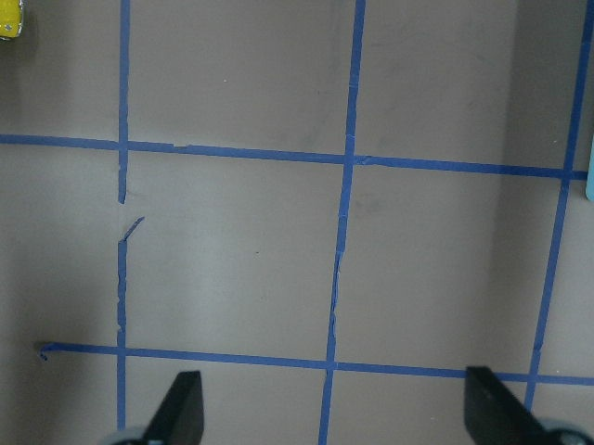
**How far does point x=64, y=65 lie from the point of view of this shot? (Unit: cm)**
45.3cm

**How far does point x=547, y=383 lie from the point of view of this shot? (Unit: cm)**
50.7cm

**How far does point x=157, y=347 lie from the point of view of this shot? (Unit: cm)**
50.4cm

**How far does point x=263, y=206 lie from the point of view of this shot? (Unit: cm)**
47.6cm

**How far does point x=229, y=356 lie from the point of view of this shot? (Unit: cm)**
50.5cm

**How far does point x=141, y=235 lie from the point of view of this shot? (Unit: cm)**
48.3cm

